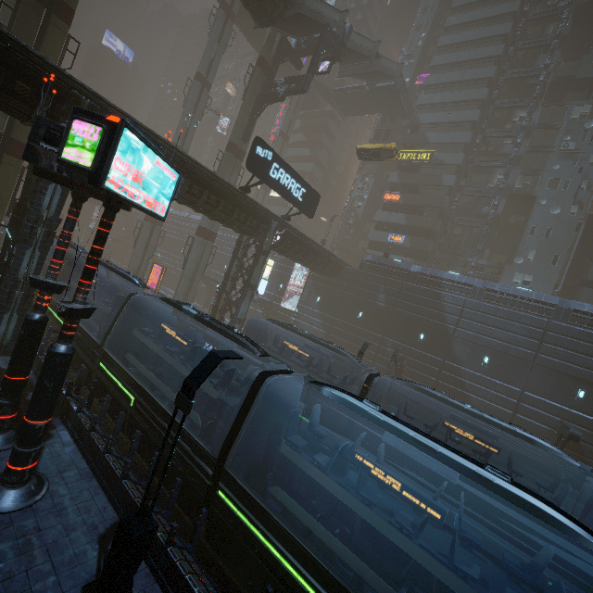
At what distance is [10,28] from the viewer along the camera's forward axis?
678 inches

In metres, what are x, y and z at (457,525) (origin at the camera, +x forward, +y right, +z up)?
(5.55, 3.01, -4.30)

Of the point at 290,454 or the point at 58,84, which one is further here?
the point at 58,84

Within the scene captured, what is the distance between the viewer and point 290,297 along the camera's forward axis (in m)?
38.1

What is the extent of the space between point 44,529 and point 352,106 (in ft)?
184

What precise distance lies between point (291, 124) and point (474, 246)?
34.5m

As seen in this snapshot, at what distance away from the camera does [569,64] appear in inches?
1447

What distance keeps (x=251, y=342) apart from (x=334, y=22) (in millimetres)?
33919

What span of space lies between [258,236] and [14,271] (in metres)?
16.1

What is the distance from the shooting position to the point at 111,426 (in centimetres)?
1287

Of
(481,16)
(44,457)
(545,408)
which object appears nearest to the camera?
(44,457)

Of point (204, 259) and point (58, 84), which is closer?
point (58, 84)

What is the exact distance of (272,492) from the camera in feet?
24.0

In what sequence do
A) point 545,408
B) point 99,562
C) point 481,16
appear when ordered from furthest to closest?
point 481,16 → point 545,408 → point 99,562

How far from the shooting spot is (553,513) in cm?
524

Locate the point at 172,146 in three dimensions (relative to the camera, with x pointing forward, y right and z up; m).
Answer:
(15.35, -6.40, 7.75)

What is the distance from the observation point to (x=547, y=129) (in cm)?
3672

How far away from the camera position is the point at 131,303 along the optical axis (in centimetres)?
1302

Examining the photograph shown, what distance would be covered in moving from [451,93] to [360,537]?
51.9 m

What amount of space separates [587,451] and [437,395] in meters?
18.4

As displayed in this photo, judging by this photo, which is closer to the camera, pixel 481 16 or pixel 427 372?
pixel 427 372

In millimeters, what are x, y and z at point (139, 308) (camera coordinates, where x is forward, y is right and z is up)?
(13367, -7080, -522)

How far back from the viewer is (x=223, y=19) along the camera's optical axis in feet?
119
